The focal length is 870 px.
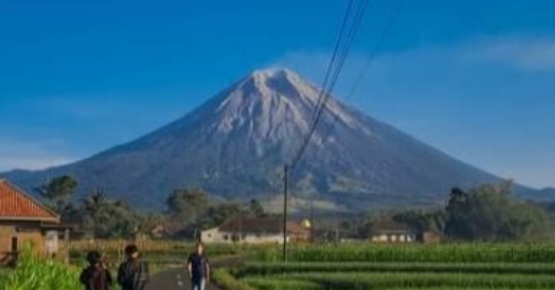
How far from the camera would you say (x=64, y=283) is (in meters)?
20.8

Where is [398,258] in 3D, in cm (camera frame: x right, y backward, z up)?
(795, -5692, -749)

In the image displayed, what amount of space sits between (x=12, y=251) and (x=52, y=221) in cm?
367

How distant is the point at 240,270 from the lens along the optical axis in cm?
4822

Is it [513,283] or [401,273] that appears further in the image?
[401,273]

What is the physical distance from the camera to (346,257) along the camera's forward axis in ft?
192

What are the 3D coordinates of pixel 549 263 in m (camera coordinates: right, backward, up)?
(15.95, -51.10, -6.94)

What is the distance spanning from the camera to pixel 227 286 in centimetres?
3413

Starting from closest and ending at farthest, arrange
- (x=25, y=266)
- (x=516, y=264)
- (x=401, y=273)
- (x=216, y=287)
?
(x=25, y=266) < (x=216, y=287) < (x=401, y=273) < (x=516, y=264)

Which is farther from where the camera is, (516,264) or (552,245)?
(552,245)

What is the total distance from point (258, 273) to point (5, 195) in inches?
717

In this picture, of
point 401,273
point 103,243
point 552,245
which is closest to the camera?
point 401,273

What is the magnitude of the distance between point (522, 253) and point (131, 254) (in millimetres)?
47490

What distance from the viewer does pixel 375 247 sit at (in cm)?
6324

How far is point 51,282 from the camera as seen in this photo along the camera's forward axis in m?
19.6

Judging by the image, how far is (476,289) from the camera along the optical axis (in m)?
30.5

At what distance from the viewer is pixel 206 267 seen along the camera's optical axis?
1955cm

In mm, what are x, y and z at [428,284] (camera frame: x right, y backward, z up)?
(5920, -33924, -5478)

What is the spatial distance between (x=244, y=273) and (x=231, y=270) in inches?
108

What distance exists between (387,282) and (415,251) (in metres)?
26.3

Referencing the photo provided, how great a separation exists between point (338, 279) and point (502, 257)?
2272 centimetres

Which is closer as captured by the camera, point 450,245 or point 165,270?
point 165,270

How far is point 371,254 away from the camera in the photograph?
5927 cm
